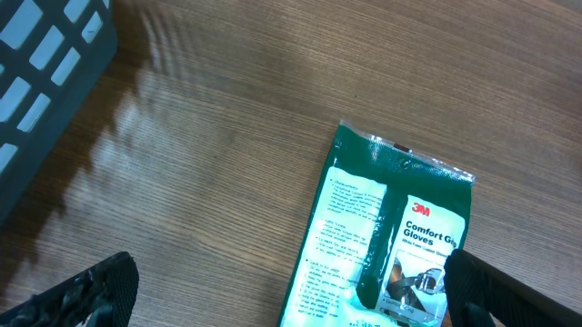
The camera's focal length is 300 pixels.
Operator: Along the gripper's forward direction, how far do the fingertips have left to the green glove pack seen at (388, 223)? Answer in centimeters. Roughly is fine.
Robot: 12 cm
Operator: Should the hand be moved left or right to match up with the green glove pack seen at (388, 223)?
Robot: right
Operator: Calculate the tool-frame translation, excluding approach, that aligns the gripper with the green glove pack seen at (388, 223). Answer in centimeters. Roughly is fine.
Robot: right 8 cm, down 8 cm
